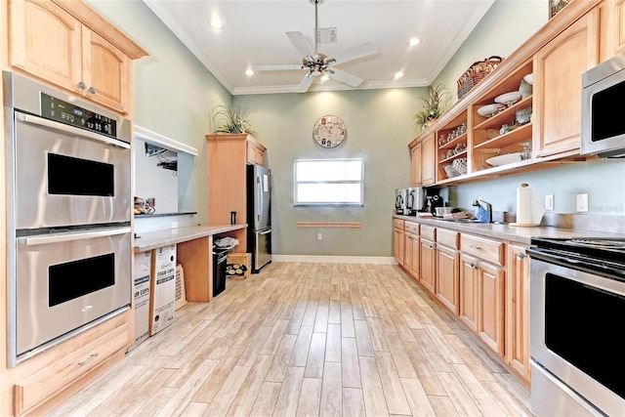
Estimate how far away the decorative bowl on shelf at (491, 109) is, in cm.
270.9
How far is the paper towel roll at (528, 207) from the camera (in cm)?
215.0
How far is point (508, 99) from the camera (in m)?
2.434
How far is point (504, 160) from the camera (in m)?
2.490
